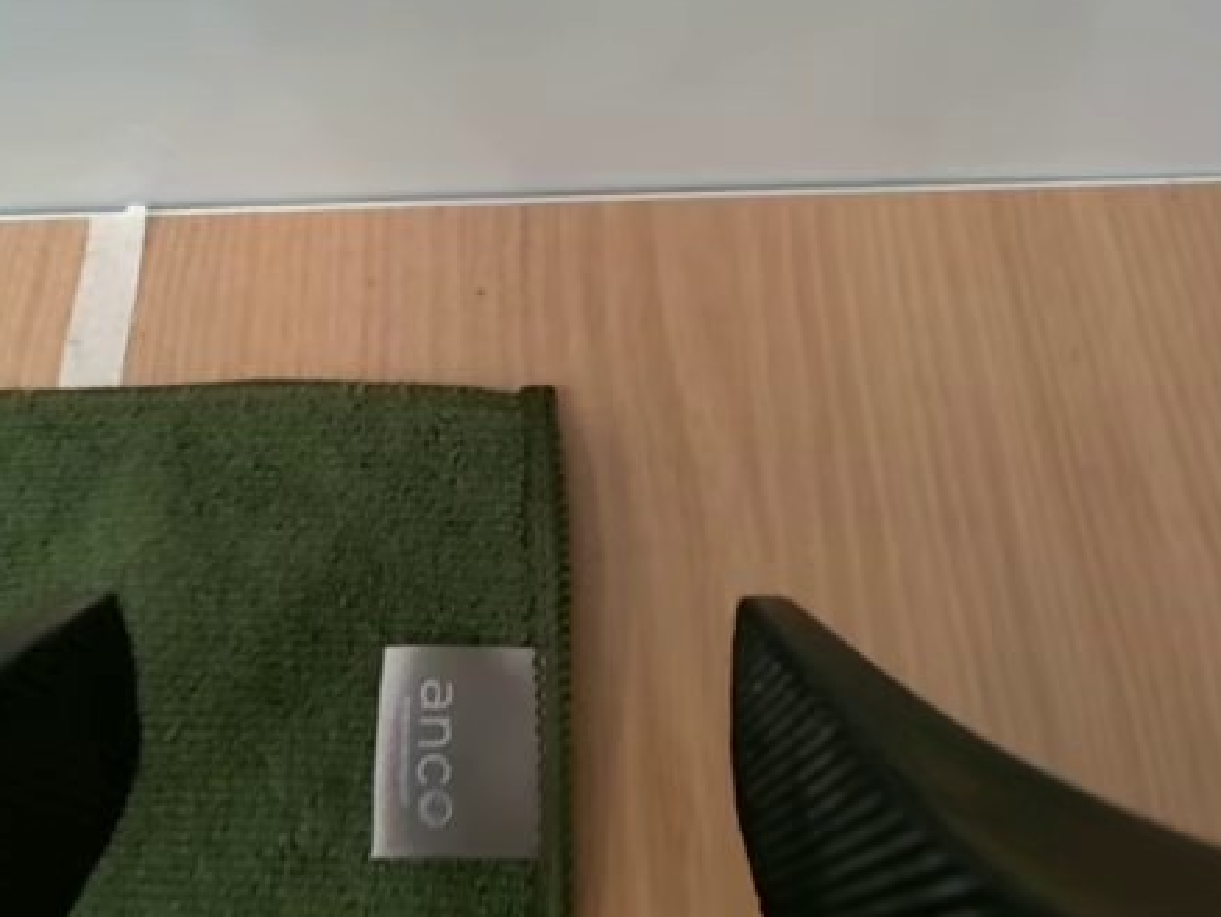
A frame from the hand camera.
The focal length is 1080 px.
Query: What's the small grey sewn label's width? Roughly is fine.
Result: About 0.03 meters.
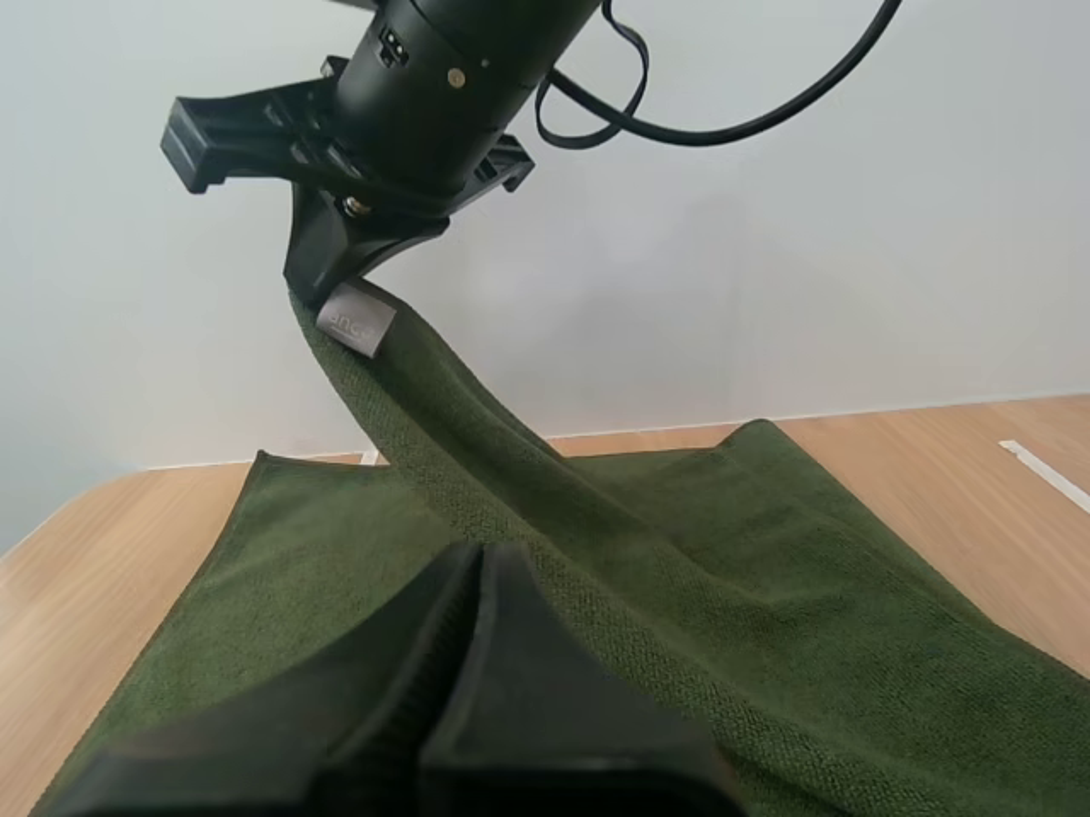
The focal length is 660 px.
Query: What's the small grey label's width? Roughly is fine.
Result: About 0.03 meters.
